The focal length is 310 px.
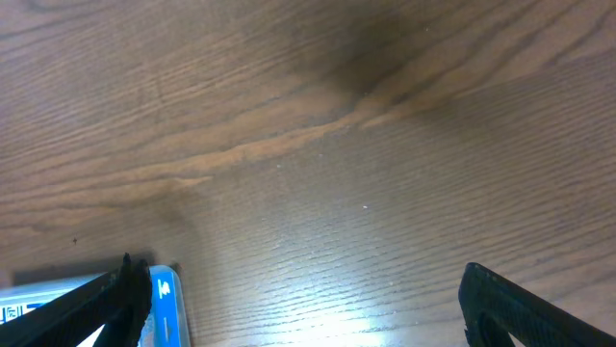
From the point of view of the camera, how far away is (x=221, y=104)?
0.28m

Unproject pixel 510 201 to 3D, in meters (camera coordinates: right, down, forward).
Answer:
(0.154, 0.022, 0.232)

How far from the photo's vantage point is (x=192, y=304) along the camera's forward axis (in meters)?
0.28

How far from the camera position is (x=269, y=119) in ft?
0.89

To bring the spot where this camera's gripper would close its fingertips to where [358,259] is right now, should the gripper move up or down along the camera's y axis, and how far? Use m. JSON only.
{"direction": "down", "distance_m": 0.036}

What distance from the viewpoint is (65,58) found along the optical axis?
31.8 centimetres

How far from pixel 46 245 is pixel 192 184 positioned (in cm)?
17.6

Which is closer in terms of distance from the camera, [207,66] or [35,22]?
[207,66]

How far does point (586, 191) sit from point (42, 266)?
0.49 meters

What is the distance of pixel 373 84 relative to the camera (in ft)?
0.84

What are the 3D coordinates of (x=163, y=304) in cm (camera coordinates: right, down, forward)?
(-12.5, 11.6, 27.4)

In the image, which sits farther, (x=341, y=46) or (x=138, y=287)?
(x=341, y=46)

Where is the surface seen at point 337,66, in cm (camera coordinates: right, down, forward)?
(2.7, -8.9, 26.1)

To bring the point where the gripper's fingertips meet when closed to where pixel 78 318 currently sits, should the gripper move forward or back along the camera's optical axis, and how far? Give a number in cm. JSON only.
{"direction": "back", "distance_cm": 3.0}

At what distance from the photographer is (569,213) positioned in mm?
224

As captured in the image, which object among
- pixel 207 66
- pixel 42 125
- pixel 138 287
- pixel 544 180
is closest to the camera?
pixel 138 287

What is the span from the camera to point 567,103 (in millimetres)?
226

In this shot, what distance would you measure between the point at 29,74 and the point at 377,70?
0.36 metres

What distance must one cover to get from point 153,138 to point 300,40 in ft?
0.54

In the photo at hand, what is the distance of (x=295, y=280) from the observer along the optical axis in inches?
10.39

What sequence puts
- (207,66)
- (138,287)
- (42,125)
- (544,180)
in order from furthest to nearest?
(42,125) > (207,66) > (544,180) > (138,287)

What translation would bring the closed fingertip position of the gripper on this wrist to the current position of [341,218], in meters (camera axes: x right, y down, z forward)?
(0.030, 0.003, 0.163)

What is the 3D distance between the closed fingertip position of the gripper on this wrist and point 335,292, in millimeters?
176

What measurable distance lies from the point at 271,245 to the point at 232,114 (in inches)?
4.75

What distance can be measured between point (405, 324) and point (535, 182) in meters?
0.15

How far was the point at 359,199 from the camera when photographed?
25.5 centimetres

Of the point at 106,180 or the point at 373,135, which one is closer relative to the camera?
the point at 373,135
